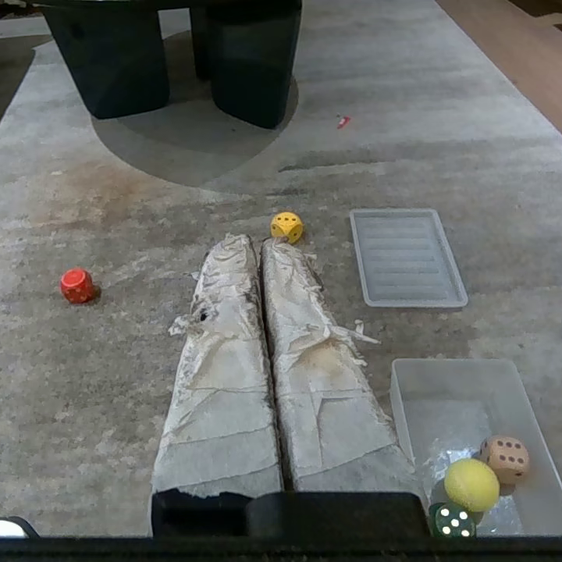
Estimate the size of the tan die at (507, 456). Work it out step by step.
Actual size ≈ 5.7 cm
Edges: (492, 470), (522, 443)
Size in pixels = √((522 - 492)² + (470 - 443)²) = 40 px
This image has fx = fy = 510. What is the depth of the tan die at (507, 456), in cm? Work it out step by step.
Distance from the camera = focal length × actual size / size in pixels = 510 × 5.7 / 40 = 72.7 cm
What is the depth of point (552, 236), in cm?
103.3
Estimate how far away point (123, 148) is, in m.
1.374
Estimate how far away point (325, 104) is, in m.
1.452
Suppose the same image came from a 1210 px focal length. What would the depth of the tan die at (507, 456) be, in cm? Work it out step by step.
Distance from the camera = focal length × actual size / size in pixels = 1210 × 5.7 / 40 = 172.4 cm
